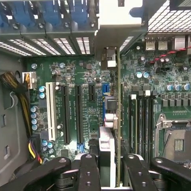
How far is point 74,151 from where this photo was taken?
245 millimetres

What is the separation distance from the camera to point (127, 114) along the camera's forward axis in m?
0.241

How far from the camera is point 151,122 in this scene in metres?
0.238

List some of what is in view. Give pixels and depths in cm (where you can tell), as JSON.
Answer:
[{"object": "gpu", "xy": [117, 119]}, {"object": "empty CPU socket", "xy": [179, 141], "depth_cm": 24.5}]

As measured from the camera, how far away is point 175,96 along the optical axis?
23.9 cm

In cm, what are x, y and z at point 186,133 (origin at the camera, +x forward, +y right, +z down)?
(24.2, 14.4, 5.9)

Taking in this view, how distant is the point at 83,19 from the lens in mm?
117

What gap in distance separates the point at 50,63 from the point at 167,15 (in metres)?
0.163

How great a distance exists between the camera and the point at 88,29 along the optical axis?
127 millimetres

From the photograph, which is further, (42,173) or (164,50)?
(164,50)

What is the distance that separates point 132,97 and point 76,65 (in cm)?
9.4

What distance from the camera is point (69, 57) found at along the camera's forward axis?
23.4cm

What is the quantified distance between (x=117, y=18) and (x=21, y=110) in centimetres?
19.4

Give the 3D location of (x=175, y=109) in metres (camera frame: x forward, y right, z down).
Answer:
(0.241, 0.125, 0.022)

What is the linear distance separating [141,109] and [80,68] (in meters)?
0.113

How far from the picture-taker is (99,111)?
24.0 centimetres

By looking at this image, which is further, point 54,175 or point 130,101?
point 130,101

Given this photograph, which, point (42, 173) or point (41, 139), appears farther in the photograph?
point (41, 139)
